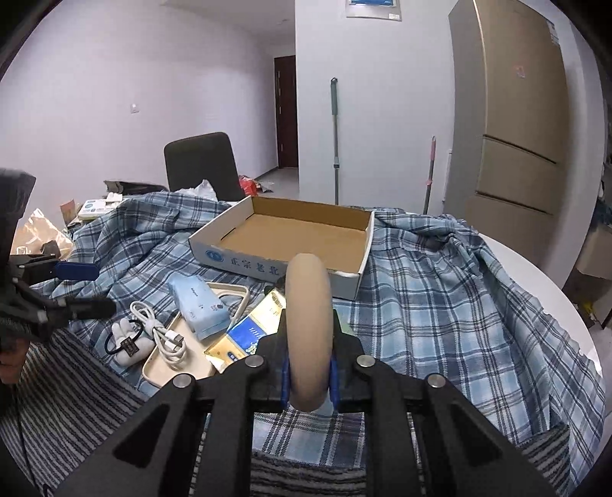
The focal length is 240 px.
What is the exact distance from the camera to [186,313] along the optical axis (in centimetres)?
20.0

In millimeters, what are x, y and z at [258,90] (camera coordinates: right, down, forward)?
(-721, -2571, 2947)

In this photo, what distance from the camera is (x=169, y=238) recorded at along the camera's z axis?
1.293 ft

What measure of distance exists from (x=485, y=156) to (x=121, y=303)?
1.172m

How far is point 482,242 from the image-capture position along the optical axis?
0.872 ft

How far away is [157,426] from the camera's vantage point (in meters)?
0.044

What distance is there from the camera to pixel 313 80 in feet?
3.672

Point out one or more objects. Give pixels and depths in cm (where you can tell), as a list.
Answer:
- round white table [543, 279]
- open cardboard box [291, 245]: 37.0 cm
- tan round puff [308, 325]: 8.2 cm
- dark chair [203, 161]: 101.5 cm
- blue plaid cloth [440, 306]: 24.8 cm
- beige tray [187, 366]: 18.4 cm

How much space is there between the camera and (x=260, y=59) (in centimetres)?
271.6

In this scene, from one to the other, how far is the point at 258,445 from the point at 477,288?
11.40 inches

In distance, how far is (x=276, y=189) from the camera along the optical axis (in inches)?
122.52

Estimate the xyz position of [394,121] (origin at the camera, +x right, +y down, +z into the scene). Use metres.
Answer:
(0.513, -0.774, 1.124)

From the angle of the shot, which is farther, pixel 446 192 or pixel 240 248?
pixel 446 192

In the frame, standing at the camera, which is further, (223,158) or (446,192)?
(446,192)

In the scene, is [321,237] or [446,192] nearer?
[321,237]

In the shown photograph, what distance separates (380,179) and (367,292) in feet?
4.028

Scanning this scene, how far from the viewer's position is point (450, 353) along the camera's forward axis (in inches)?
7.39

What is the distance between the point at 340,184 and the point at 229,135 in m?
1.979
